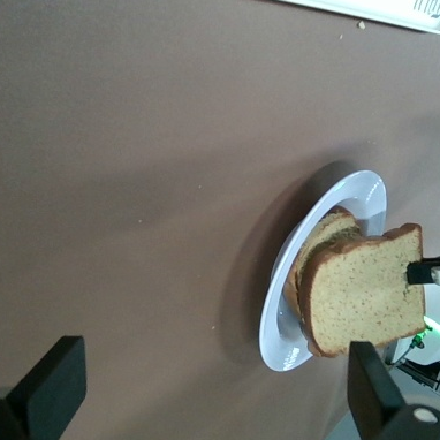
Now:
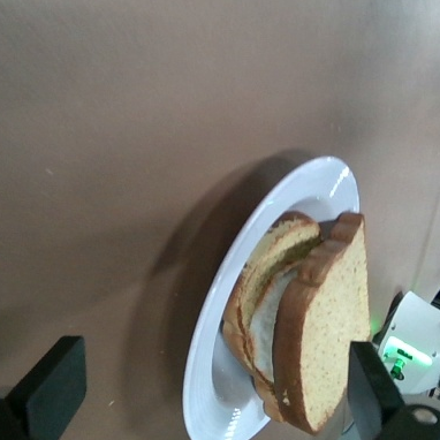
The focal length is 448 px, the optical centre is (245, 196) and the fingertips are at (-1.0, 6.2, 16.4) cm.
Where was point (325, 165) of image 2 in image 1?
[361, 176]
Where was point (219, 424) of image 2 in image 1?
[280, 352]
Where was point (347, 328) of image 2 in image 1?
[378, 301]
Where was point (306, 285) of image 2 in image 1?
[330, 250]
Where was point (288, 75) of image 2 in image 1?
[337, 112]
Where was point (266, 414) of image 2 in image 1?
[309, 350]
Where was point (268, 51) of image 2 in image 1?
[324, 99]
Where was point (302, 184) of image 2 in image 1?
[345, 191]
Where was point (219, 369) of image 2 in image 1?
[281, 314]
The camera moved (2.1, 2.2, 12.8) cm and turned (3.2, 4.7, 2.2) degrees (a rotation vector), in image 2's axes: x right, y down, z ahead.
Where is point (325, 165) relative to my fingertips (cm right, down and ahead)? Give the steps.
In image 1: (361, 176)
Lens distortion: small
With the camera's turn undone = (361, 176) rotated by (-3.2, -4.7, -2.2) degrees = (322, 198)
Disparity in y = 198 − 165 = 33 px
Pixels from centre = 198 − 196 = 2 px
Depth = (focal length × move down − pixels from centre × move ahead) ÷ disparity = (448 × 2.2 − 2 × 12.8) ÷ 33 = (985.6 − 25.6) ÷ 33 = 960 ÷ 33 = 29.1 cm
Right of the camera = (x − centre x) × depth ÷ focal length = (325 − 245) × 29.1 ÷ 448 = 5.2 cm
Down from the camera = (y − centre y) × depth ÷ focal length = (165 − 196) × 29.1 ÷ 448 = -2.0 cm
Offset = (right, down, depth) − fingertips = (5.2, -2.0, 29.1) − (-1.0, 6.2, 16.4) = (6.2, -8.2, 12.7) cm
Between the fingers? no
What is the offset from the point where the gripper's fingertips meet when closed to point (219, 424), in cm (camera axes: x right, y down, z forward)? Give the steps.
In image 1: (280, 352)
Lens distortion: small
With the camera's turn undone = (280, 352) rotated by (-3.2, -4.7, -2.2) degrees = (250, 379)
Disparity in y = 379 − 424 = -45 px
Pixels from centre = 379 − 196 = 183 px
Depth = (focal length × move down − pixels from centre × move ahead) ÷ disparity = (448 × 2.2 − 183 × 12.8) ÷ (-45) = (985.6 − 2342.4) ÷ (-45) = -1356.8 ÷ (-45) = 30.2 cm
Right of the camera = (x − centre x) × depth ÷ focal length = (219 − 245) × 30.2 ÷ 448 = -1.8 cm
Down from the camera = (y − centre y) × depth ÷ focal length = (424 − 196) × 30.2 ÷ 448 = 15.4 cm
Offset = (right, down, depth) − fingertips = (-1.8, 15.4, 30.2) − (-1.0, 6.2, 16.4) = (-0.8, 9.2, 13.8) cm
Between the fingers? no
